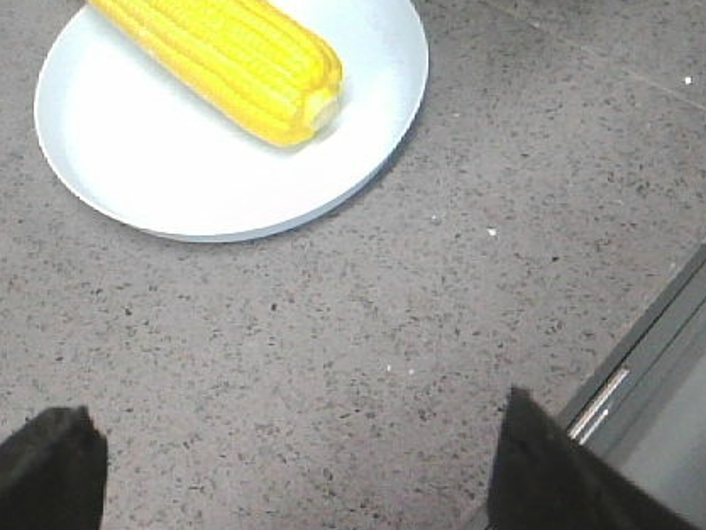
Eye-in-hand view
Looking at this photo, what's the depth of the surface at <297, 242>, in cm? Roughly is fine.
35
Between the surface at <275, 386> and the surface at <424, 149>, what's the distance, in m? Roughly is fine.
0.13
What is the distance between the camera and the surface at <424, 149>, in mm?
374
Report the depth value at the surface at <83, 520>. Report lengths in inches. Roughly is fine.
4
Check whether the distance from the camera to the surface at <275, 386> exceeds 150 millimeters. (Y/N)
Y.
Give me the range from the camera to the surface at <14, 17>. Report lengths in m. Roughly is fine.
0.45
